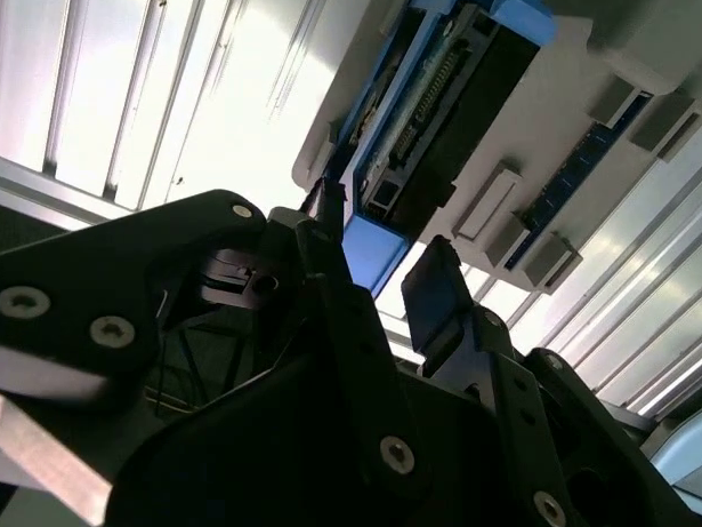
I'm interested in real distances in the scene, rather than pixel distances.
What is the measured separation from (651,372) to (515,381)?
0.394 meters

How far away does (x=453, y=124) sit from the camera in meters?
0.133

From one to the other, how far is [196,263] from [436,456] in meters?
0.064

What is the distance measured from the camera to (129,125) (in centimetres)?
28.5

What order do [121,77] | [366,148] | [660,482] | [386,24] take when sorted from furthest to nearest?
1. [121,77]
2. [386,24]
3. [366,148]
4. [660,482]

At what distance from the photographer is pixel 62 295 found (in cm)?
6.8

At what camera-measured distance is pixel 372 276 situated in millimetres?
155

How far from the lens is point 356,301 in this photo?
94 millimetres

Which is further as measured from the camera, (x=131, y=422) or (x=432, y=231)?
(x=432, y=231)

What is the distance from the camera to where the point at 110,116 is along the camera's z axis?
28.2 centimetres

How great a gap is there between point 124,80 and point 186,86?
0.037m

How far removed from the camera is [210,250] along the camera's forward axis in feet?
0.319

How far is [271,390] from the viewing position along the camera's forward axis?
7.7 centimetres

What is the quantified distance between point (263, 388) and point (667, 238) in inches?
14.17

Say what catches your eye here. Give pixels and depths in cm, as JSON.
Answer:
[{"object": "disk", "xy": [426, 125], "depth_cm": 13.5}]

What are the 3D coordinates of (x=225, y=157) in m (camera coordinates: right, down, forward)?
(-0.083, -0.070, 0.297)

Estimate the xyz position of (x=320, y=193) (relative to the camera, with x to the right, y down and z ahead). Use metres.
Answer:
(-0.010, -0.023, 0.149)

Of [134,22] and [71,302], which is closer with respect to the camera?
[71,302]
